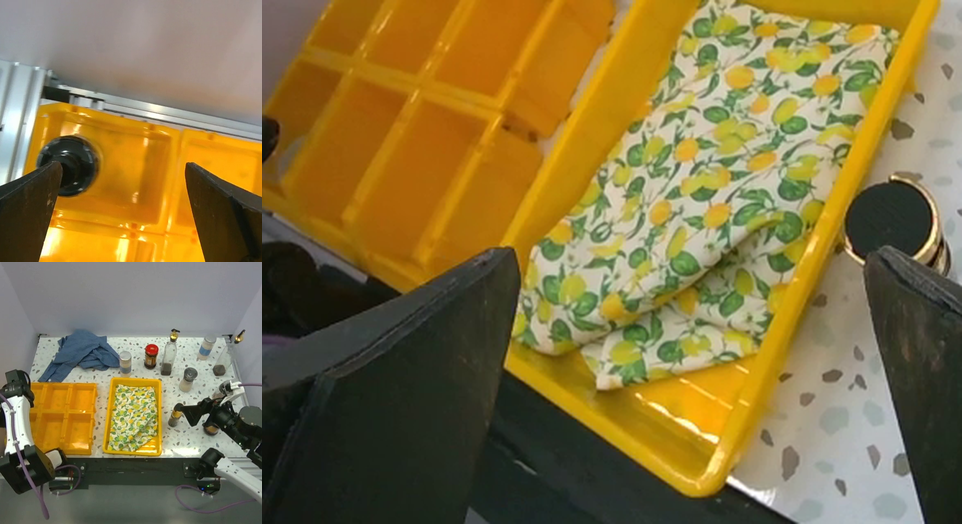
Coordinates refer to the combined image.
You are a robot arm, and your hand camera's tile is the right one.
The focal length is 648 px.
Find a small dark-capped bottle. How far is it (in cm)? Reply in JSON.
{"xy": [896, 220], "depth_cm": 27.6}
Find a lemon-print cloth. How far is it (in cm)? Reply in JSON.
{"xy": [729, 154], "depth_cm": 48.2}
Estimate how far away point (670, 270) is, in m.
0.45
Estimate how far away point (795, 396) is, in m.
0.43
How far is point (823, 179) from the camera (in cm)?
43.3
